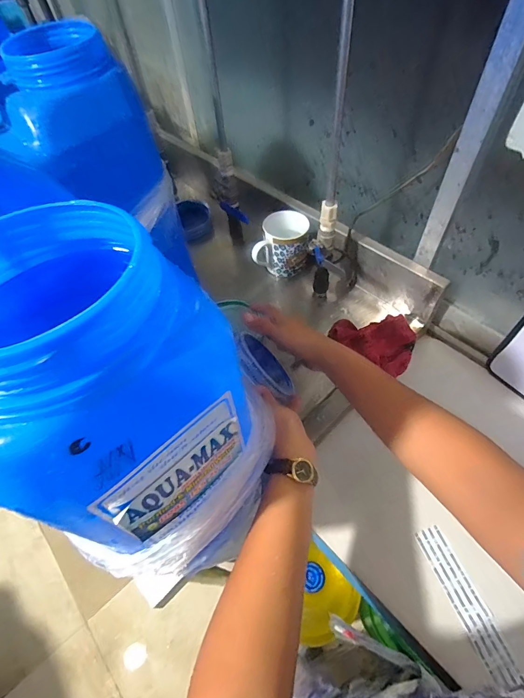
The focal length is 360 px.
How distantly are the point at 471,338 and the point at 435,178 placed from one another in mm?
281

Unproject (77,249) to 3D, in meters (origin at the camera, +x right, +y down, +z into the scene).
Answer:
(-0.118, -0.064, 0.230)

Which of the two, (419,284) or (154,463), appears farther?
(419,284)

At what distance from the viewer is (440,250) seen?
591 millimetres

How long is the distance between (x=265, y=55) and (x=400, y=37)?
28.3cm

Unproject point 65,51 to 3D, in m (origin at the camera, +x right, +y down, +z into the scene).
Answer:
(-0.225, -0.342, 0.413)

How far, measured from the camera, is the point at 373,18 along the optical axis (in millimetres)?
498

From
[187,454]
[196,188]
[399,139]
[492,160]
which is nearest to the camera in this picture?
[187,454]

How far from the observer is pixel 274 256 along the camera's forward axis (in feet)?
2.321

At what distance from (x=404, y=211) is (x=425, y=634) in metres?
0.633

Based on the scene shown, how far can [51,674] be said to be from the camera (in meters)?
1.050

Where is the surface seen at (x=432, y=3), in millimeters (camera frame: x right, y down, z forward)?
(211, -427, 445)

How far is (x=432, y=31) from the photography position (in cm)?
45.9

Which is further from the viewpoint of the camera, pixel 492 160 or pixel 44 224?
pixel 492 160

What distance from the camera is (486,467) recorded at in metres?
0.337

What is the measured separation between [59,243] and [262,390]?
0.281 m

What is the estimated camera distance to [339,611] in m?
0.848

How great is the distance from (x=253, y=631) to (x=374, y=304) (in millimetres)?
569

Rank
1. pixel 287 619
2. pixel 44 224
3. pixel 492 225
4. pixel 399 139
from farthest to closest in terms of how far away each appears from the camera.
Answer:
pixel 399 139, pixel 492 225, pixel 287 619, pixel 44 224

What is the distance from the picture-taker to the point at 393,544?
0.503 m

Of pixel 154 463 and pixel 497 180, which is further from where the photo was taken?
pixel 497 180

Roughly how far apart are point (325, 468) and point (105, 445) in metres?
0.423

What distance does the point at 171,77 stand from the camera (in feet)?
3.137
